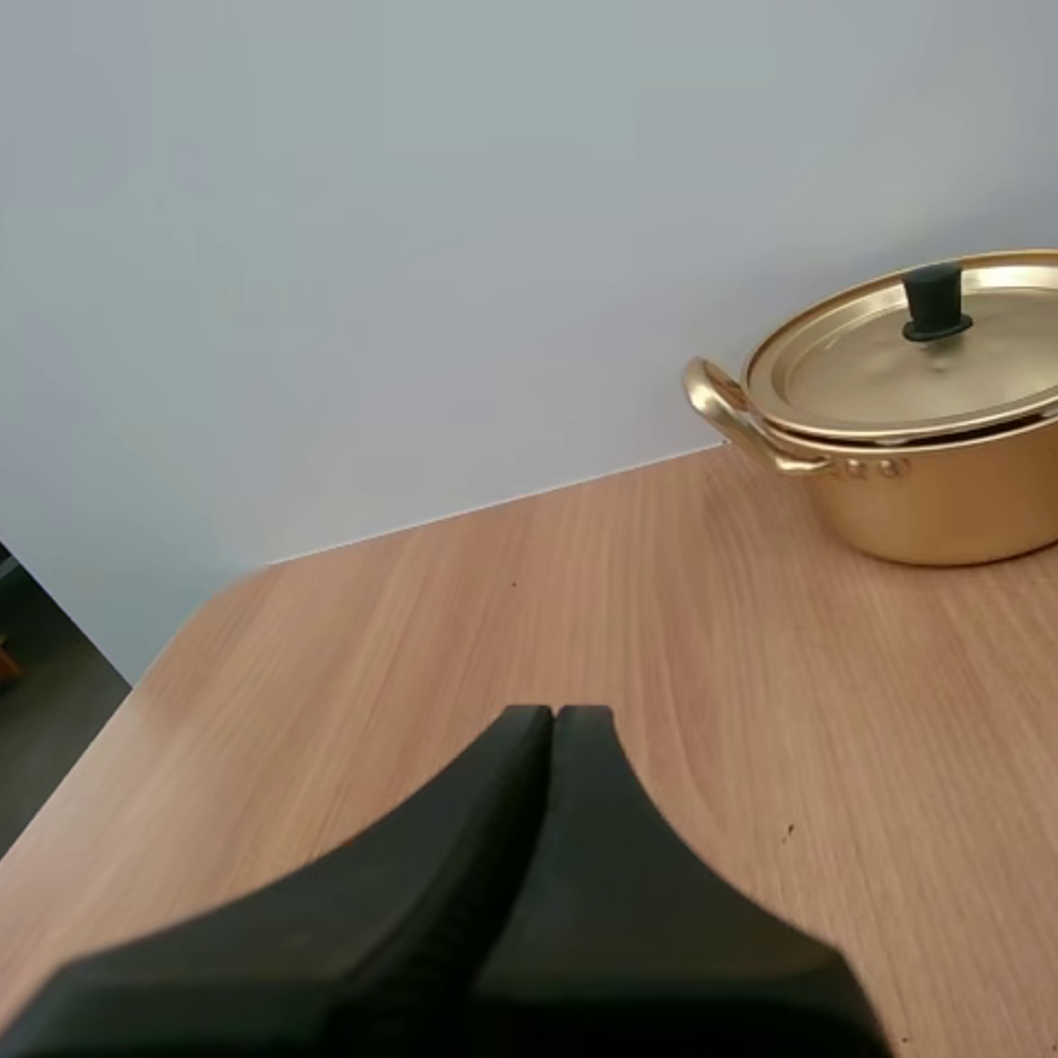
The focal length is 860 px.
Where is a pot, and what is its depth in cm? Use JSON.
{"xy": [968, 455], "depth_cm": 30.1}
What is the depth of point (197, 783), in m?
0.378
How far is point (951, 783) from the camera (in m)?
0.261
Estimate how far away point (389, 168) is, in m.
0.425
